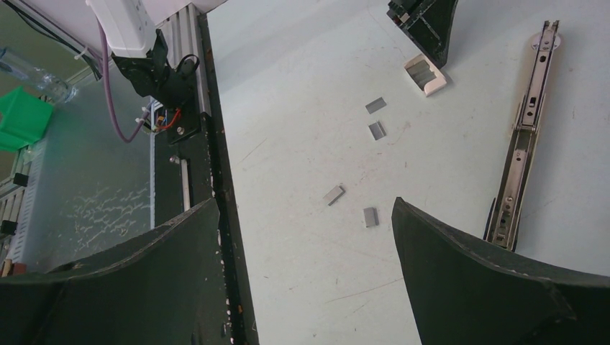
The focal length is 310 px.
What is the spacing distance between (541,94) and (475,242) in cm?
32.5

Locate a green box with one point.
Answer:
[18,118]

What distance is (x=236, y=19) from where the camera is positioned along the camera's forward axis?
2.160 ft

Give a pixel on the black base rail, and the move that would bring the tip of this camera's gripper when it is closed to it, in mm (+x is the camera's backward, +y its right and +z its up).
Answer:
[216, 180], offset (-352, -146, 5)

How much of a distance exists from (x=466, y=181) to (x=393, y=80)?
178mm

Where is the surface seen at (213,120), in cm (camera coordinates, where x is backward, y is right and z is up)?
(-56.9, -17.3, 9.6)

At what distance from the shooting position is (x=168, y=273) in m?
0.095

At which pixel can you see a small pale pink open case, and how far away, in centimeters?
(426, 75), 42.2 centimeters

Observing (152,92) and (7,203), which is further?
(7,203)

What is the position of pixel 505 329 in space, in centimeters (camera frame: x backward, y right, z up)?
(-6.6, 4.2, -3.4)

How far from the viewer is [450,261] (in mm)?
90

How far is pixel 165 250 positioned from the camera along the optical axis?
0.306 ft

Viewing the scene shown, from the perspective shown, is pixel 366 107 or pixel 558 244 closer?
pixel 558 244

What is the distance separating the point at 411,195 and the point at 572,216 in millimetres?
153

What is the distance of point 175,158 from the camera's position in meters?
0.546

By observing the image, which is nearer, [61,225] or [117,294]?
[117,294]

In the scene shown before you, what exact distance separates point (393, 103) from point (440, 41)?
0.308 ft

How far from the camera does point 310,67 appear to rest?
51.5 cm

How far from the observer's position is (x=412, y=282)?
12.1 centimetres

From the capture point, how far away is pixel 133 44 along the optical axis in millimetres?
451
